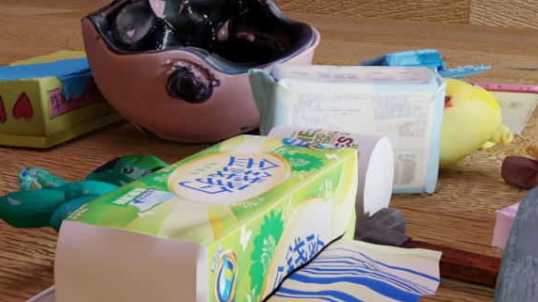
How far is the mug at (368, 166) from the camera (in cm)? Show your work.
Edge pixels: (280, 125), (375, 212)
Actual span ≈ 10.4 cm
Span in the image = √((375 - 280)² + (212 - 125)²) = 129 px
Focal length ≈ 860 px
Depth = focal length × actual span / span in the image = 860 × 10.4 / 129 = 69.3 cm
